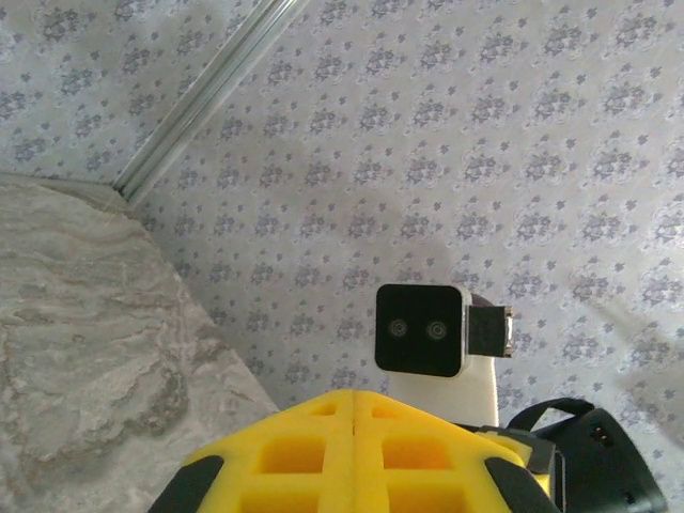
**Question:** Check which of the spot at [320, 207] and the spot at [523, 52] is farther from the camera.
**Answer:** spot at [320, 207]

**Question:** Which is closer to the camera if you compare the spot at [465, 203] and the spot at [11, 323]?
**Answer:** spot at [11, 323]

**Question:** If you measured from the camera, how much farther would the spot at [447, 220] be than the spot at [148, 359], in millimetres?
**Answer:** 90

